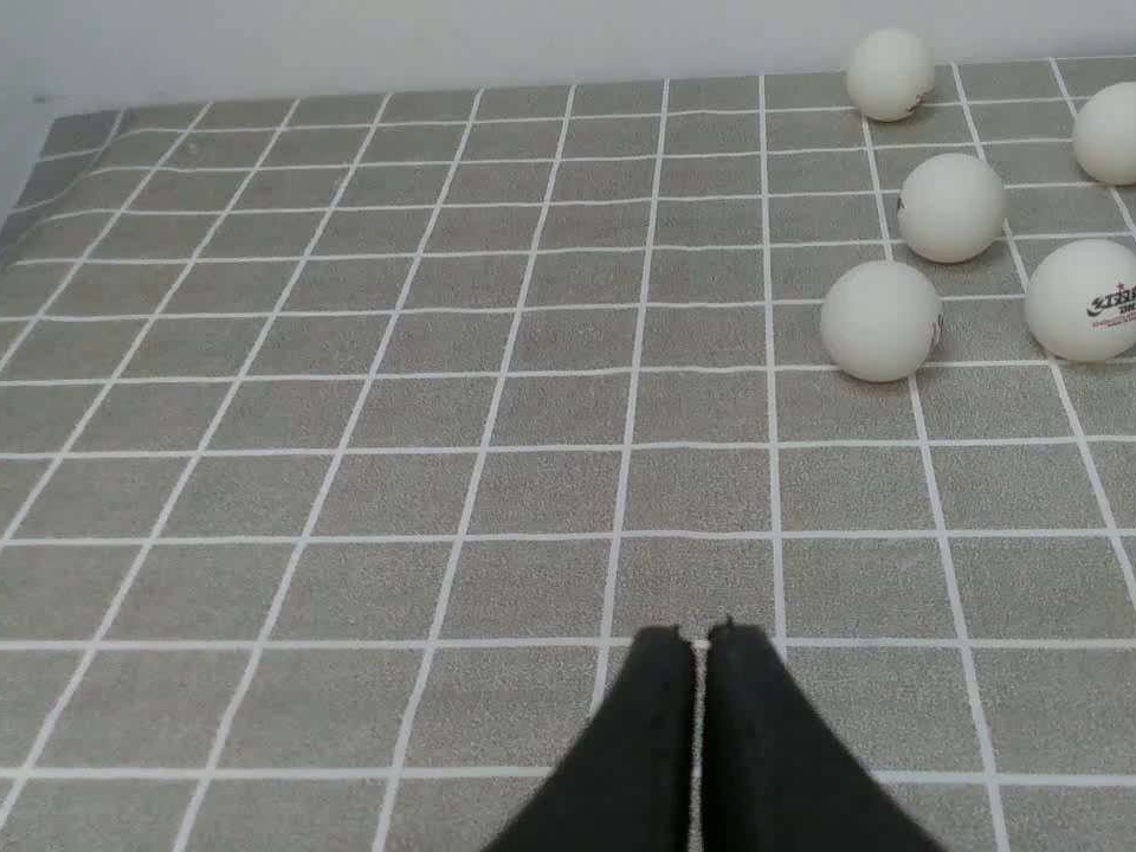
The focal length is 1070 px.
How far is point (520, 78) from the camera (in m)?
0.553
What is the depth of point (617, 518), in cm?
32.1
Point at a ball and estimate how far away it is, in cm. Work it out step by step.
Pixel: (883, 309)
Edge pixels: (880, 260), (880, 381)
Size in the image = 381 - 260 = 121 px
Real size: about 4.0 cm
Distance from the camera = focal length * real size / size in the image = 1070 * 4.0 / 121 = 35.4 cm
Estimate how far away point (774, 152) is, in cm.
48.4
